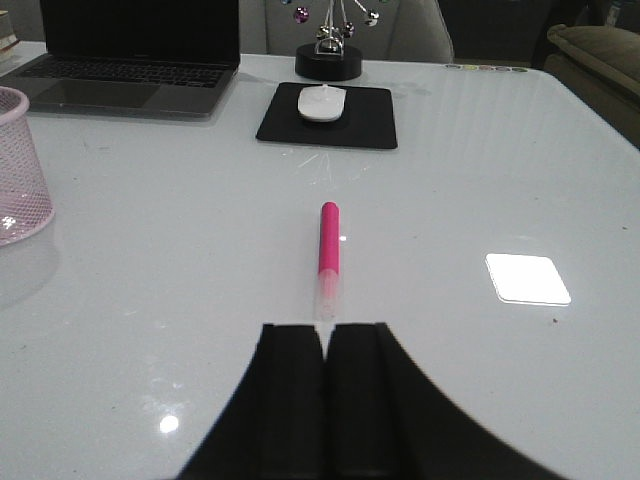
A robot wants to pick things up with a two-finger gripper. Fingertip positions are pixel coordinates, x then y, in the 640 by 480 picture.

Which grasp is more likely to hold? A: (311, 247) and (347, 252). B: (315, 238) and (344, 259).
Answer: A

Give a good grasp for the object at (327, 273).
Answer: [[306, 246], [352, 248]]

